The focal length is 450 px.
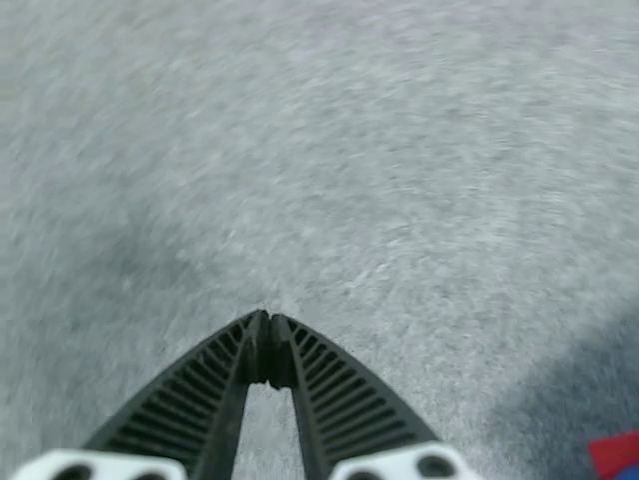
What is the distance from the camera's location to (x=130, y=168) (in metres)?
0.360

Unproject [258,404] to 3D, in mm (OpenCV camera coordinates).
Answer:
(-35, 108, 289)

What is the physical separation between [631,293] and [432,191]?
5.64 inches

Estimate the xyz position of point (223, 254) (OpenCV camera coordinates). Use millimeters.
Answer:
(-65, 14, 329)

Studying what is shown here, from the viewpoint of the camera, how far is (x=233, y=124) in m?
0.362

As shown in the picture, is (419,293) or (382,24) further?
(382,24)

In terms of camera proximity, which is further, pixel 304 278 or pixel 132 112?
pixel 132 112

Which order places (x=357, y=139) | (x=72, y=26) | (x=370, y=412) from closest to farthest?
(x=370, y=412) → (x=357, y=139) → (x=72, y=26)

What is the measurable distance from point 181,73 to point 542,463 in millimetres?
383

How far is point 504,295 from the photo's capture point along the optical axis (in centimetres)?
29.9

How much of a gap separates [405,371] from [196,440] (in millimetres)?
225

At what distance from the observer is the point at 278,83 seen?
371 millimetres

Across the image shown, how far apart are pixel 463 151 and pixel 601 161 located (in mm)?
96

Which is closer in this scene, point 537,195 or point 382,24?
point 537,195

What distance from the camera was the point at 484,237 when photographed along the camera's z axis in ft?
1.028

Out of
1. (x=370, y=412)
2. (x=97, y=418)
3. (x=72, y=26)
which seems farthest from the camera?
(x=72, y=26)

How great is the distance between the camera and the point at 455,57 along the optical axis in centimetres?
36.6

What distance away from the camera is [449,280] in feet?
1.001

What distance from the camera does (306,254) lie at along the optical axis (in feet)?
1.061

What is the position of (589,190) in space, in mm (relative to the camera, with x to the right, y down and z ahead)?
(195, -31, 321)

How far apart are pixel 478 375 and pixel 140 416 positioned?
0.246 m

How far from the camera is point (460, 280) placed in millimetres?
304

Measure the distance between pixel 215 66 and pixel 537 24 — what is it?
10.54 inches
